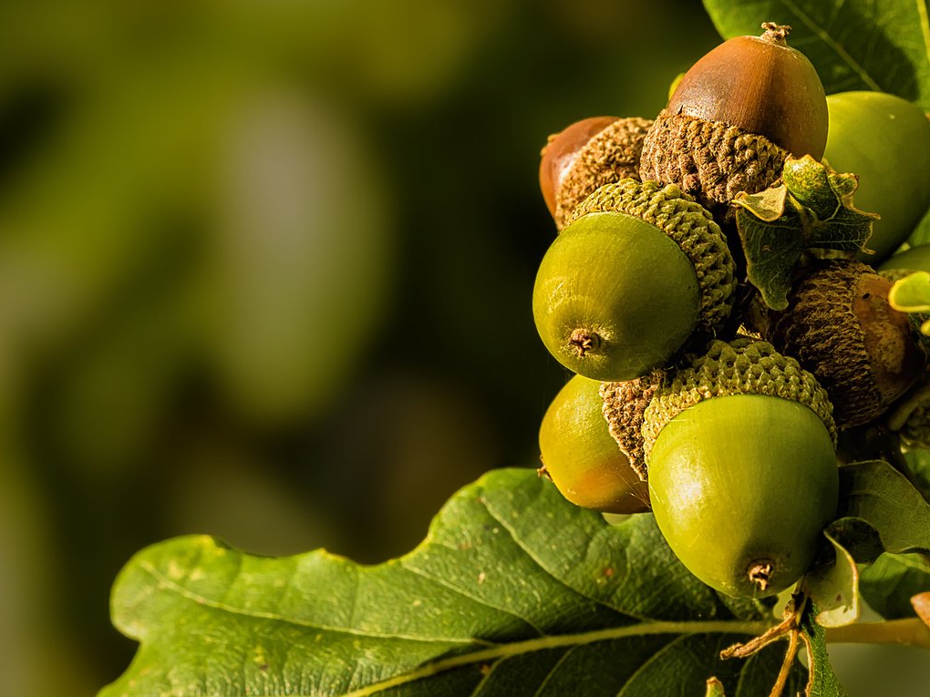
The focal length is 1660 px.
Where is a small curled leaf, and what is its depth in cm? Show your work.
Pixel: (799, 225)
Opposite edges: (747, 273), (855, 176)
Apparent span = √((855 − 747)² + (273 − 176)²) = 145 px
True span ≈ 1.4 cm
Distance from the camera = focal length × true span / apparent span = 1660 × 1.4 / 145 = 16.0 cm
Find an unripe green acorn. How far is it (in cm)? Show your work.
Pixel: (741, 467)
Opposite edges: (733, 342), (751, 595)
Apparent span = √((751 − 733)² + (595 − 342)²) = 254 px
True span ≈ 2.3 cm
Distance from the camera = focal length × true span / apparent span = 1660 × 2.3 / 254 = 15.0 cm
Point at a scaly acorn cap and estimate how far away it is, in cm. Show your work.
Pixel: (733, 381)
Opposite edges: (653, 395), (812, 374)
Apparent span = √((812 − 653)² + (395 − 374)²) = 160 px
True span ≈ 1.5 cm
Distance from the camera = focal length × true span / apparent span = 1660 × 1.5 / 160 = 15.6 cm
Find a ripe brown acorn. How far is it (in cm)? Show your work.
Pixel: (738, 121)
Opposite edges: (662, 181), (807, 60)
Apparent span = √((807 − 662)² + (181 − 60)²) = 189 px
True span ≈ 1.9 cm
Distance from the camera = focal length × true span / apparent span = 1660 × 1.9 / 189 = 16.7 cm
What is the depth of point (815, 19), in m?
0.210
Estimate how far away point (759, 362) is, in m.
0.158
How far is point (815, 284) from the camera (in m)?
0.165
